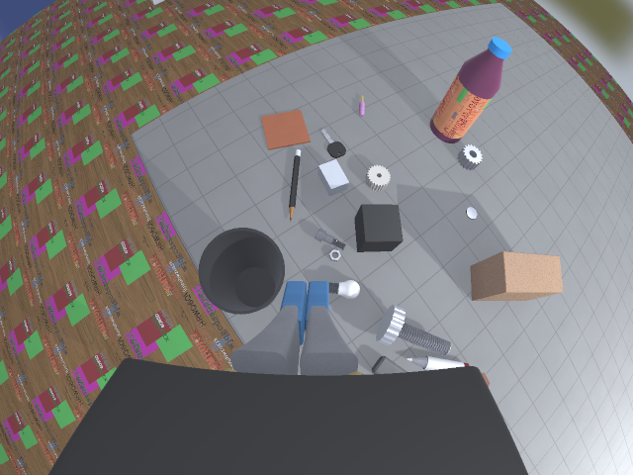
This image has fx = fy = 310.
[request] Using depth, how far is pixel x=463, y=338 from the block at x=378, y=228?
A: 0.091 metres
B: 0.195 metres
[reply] B
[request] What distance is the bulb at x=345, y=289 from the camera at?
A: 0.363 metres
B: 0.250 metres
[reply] A
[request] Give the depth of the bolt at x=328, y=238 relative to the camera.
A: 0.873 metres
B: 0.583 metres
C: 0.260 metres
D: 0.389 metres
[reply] D
